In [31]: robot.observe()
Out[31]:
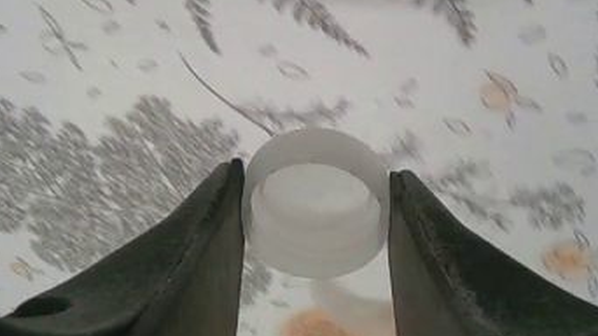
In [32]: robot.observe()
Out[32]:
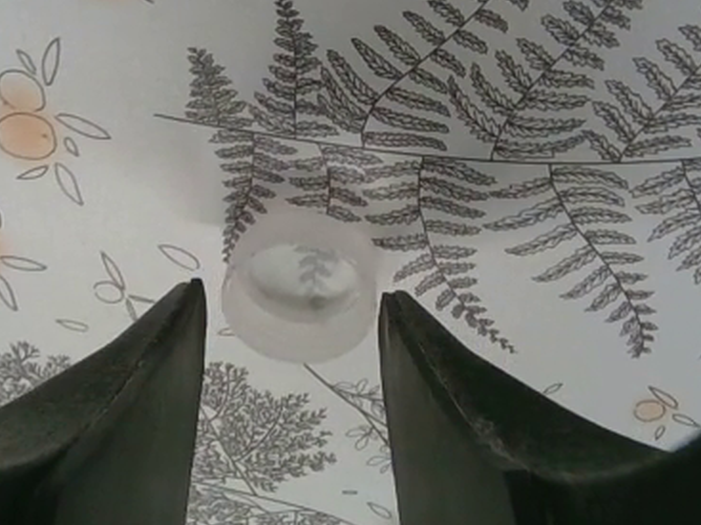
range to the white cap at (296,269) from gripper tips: 17 millimeters
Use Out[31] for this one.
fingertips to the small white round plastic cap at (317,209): 9 millimeters
